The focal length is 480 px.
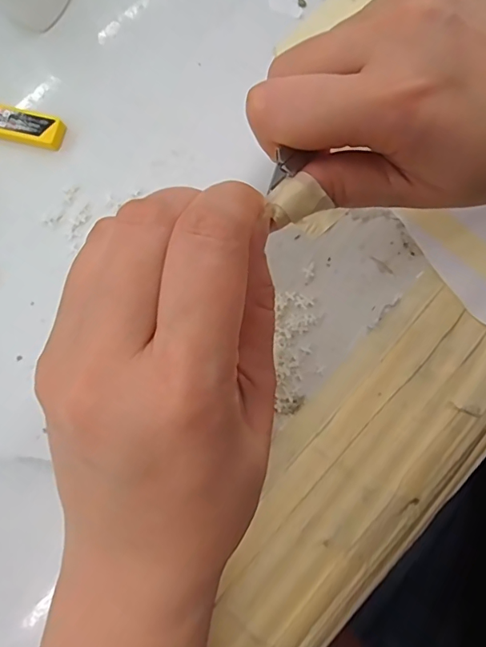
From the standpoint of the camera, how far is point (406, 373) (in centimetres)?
21.6

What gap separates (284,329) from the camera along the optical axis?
0.226 m

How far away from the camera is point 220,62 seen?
240 mm

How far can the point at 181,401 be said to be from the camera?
0.109 meters

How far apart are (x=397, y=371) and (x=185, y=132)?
6.18 inches

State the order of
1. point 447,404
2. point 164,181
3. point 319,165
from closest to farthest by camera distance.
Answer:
point 319,165 < point 447,404 < point 164,181

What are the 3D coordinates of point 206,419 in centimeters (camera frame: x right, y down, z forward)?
(-0.8, 2.1, 11.3)

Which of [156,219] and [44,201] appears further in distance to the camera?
[44,201]

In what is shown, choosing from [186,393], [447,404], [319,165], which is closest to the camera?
[186,393]

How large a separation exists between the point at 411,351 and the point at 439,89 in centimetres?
12.2

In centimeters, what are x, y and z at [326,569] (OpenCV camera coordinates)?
(3.6, 10.1, 21.5)

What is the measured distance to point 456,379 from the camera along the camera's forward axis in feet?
0.710

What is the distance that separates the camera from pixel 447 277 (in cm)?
22.5

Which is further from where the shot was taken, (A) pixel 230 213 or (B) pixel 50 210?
(B) pixel 50 210

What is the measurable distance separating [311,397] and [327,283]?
0.176ft

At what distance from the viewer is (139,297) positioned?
0.115 metres

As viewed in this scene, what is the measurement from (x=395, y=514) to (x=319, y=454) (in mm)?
40

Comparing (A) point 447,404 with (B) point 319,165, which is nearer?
(B) point 319,165

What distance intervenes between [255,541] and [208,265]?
0.486 ft

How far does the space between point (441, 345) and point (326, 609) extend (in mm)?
122

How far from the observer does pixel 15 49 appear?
9.72 inches

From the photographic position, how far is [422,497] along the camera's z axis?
217mm

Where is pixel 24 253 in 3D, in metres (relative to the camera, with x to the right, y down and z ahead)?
(-0.105, -0.036, 0.236)
